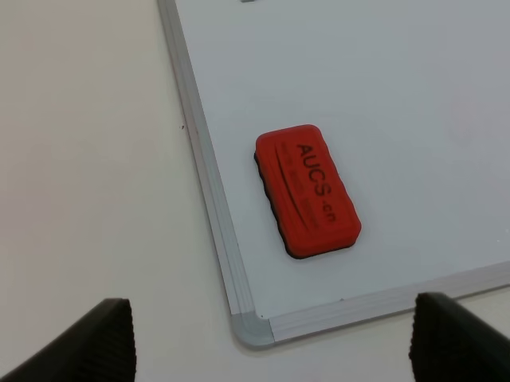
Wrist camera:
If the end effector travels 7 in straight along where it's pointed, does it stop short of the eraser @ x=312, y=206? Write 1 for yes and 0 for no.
1
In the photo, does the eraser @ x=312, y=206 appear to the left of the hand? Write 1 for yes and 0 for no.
0
